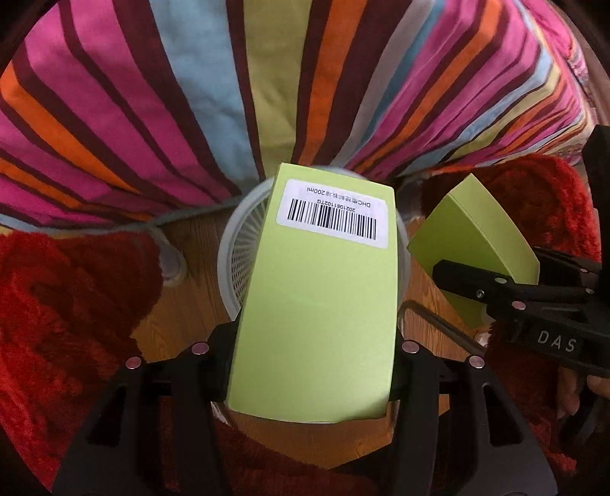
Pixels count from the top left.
From the camera's viewpoint, is the spot at (180, 332) closer in than the barcode label near (333, 215)? Return a boolean. Answer: false
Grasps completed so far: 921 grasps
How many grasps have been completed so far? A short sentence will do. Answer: So far, 921 grasps have been completed.
What's the additional depth of the spot at (422, 286) compared with the spot at (178, 77) (meters)? Reply in plain English. Answer: Depth-wise, the spot at (422, 286) exceeds the spot at (178, 77) by 0.480 meters.
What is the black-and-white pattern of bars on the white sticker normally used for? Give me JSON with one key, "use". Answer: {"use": "being scanned to identify or track an item"}
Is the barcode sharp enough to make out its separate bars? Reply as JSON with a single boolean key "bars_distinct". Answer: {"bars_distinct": true}
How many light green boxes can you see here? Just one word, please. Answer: Two
